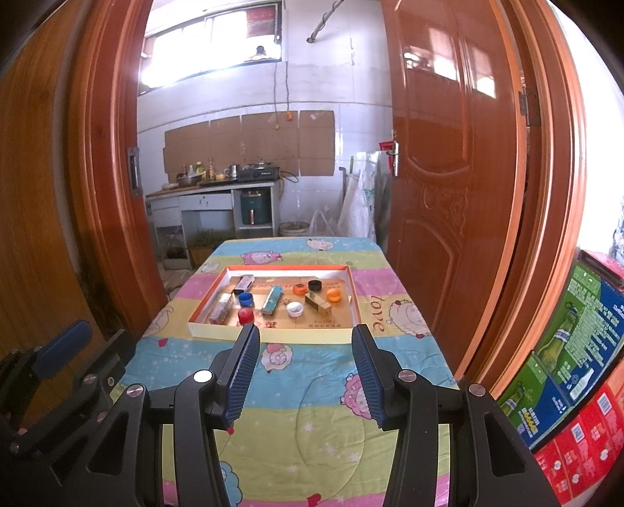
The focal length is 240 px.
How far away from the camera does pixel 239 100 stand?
188.9 centimetres

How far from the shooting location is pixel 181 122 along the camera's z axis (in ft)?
6.386

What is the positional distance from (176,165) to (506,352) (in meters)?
2.886

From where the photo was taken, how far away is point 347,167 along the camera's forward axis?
2.188m

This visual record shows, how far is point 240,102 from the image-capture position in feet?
6.221

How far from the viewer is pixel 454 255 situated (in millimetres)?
671

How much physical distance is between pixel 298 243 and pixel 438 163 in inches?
22.75

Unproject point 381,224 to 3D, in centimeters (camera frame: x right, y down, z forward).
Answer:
(58.1, -33.3, 180.7)

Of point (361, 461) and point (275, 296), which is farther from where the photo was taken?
point (275, 296)

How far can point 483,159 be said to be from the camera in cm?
46.6

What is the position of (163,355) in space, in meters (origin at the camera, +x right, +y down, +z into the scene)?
(-0.244, 0.151, 0.337)

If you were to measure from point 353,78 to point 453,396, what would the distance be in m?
2.590

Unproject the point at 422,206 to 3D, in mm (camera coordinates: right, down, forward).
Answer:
(464, -245, 872)

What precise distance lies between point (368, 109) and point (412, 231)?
1671mm

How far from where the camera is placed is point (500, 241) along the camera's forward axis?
0.451 metres

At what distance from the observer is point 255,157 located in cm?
214.3

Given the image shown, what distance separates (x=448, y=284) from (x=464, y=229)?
200 mm

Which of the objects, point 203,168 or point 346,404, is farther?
point 203,168

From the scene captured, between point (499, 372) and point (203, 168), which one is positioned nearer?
point (499, 372)

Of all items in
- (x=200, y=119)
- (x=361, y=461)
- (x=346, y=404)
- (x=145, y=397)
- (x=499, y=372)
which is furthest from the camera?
(x=200, y=119)

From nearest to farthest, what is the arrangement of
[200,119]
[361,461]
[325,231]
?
[361,461] < [325,231] < [200,119]

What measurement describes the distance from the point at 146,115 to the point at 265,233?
2073 millimetres

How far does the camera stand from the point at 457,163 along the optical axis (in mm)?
589
